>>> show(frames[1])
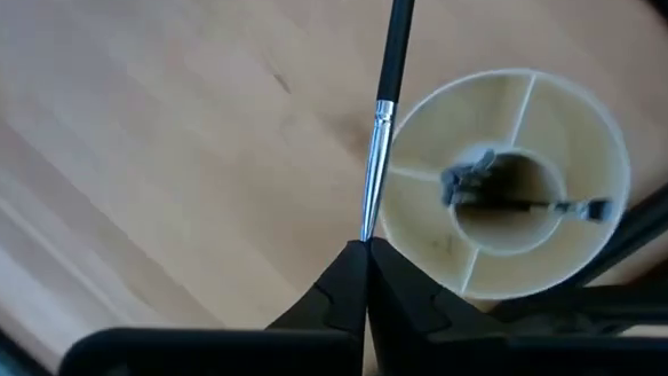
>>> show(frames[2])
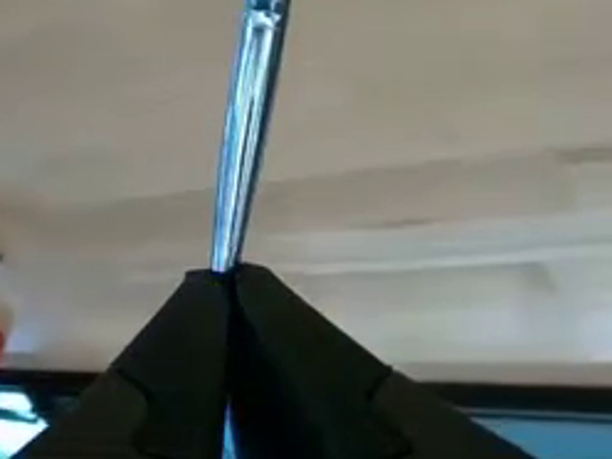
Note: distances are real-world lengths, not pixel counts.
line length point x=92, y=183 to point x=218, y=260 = 40.4 centimeters.
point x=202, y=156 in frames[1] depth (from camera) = 35.3 centimeters.
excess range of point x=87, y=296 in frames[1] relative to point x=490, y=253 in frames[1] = 18.3 centimeters.
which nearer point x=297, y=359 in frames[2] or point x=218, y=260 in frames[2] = Point x=297, y=359 in frames[2].
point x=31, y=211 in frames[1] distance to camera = 40.5 centimeters.
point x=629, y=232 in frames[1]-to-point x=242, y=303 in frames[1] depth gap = 8.8 centimeters.
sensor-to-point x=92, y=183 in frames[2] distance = 48.9 centimeters.
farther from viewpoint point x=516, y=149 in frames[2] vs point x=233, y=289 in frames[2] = Point x=516, y=149 in frames[2].
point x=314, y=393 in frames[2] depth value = 7.3 centimeters.
